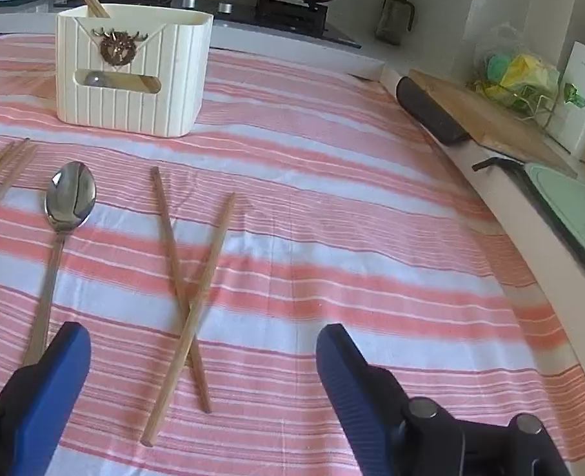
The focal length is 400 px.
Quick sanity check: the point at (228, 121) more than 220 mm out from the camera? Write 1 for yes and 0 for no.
1

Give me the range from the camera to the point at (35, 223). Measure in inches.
I'd say 9.7 in.

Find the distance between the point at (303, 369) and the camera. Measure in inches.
I'd say 8.8 in.

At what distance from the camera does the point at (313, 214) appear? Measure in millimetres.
Roughly 353 mm from the viewpoint.

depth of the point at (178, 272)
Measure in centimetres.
The point at (178, 272) sits about 25.2 cm away.

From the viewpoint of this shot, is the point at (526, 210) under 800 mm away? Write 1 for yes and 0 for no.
1

